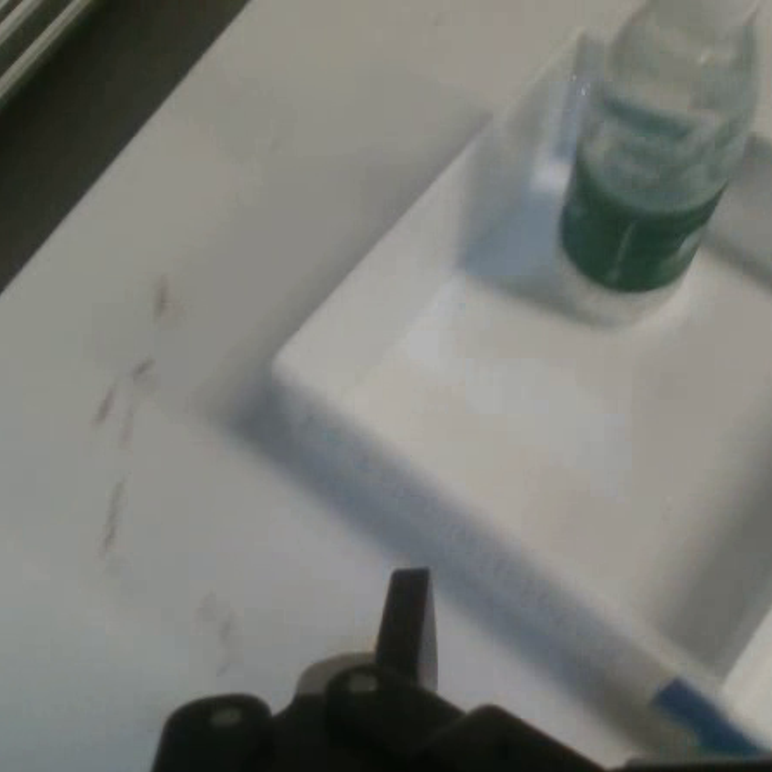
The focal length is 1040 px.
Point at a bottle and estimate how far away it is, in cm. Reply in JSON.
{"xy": [667, 120], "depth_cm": 36.3}
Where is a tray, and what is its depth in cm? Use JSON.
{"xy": [636, 482], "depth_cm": 45.6}
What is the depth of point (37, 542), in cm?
44.2
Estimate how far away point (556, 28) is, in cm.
55.9
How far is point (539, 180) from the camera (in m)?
0.512
